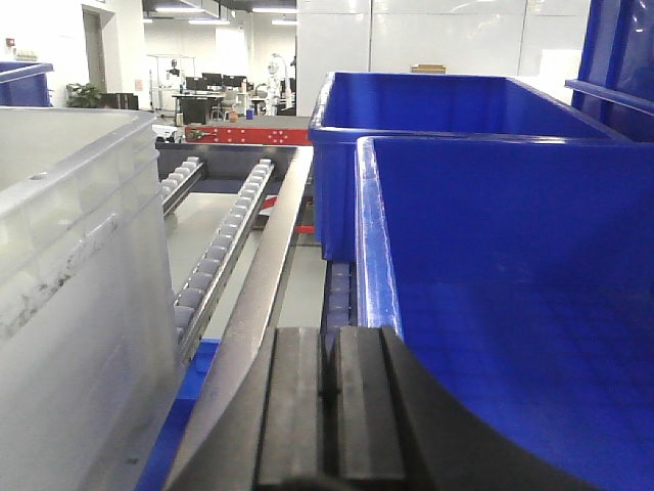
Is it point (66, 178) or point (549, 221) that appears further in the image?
point (549, 221)

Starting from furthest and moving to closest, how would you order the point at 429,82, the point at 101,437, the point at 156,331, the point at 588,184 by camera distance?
1. the point at 429,82
2. the point at 588,184
3. the point at 156,331
4. the point at 101,437

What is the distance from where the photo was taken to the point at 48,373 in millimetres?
246

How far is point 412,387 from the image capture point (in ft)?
0.29

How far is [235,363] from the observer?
0.39 m

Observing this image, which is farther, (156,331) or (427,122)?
(427,122)

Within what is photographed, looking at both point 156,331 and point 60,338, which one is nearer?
point 60,338

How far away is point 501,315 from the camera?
0.54m

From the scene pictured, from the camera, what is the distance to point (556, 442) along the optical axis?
37.4 cm

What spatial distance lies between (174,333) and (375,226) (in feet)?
0.66

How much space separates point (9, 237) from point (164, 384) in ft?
0.78

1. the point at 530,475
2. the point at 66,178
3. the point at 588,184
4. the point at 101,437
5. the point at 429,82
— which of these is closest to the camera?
the point at 530,475

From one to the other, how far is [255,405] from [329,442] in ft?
0.05

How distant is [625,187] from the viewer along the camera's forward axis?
534 mm

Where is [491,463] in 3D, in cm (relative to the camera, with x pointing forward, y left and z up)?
(6.8, -2.2, -3.1)

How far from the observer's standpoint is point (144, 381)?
378mm

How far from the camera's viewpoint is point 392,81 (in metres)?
0.96

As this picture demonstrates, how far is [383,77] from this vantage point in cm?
95.7

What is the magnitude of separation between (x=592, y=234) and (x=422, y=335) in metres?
0.23

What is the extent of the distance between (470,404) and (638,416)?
0.430ft

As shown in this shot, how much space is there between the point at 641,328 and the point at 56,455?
1.715 ft

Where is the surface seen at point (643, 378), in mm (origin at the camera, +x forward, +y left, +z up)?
(442, -274, -132)

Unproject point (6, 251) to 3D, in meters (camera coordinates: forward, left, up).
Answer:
(0.203, 0.128, -0.010)
